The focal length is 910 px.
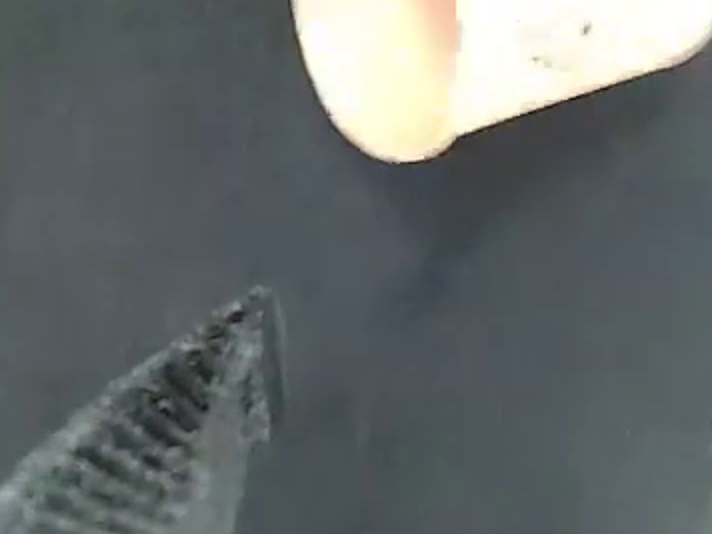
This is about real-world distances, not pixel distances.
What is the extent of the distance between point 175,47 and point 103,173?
0.120 ft

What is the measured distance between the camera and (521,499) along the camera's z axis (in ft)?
0.94

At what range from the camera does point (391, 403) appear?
265 millimetres

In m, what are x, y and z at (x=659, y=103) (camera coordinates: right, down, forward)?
(0.091, -0.049, 0.272)

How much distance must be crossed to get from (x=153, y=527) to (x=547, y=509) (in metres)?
0.22

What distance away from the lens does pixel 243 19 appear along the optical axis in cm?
23.0

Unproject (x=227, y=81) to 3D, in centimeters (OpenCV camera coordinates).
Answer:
(-3.3, -4.8, 23.2)

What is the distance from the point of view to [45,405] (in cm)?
23.3

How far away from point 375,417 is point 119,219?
0.09 metres

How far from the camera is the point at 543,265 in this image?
0.890 feet

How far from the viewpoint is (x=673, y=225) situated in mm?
281

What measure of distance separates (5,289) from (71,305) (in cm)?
1.6

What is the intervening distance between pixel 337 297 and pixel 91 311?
0.07 meters

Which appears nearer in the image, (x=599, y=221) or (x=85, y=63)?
(x=85, y=63)

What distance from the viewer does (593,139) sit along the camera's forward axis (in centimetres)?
26.8

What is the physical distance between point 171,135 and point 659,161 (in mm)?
147

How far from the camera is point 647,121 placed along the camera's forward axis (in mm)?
271

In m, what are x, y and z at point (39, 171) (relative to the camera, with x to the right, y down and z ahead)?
(-0.078, -0.024, 0.221)

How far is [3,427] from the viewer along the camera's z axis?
0.23 m

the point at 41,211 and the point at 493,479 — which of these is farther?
the point at 493,479
